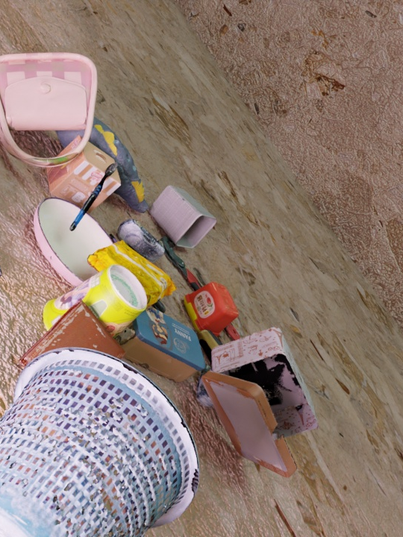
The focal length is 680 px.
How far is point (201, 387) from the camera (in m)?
1.183
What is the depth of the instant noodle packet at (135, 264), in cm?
110.6
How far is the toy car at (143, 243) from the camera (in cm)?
133.2
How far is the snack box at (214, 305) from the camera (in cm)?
135.9
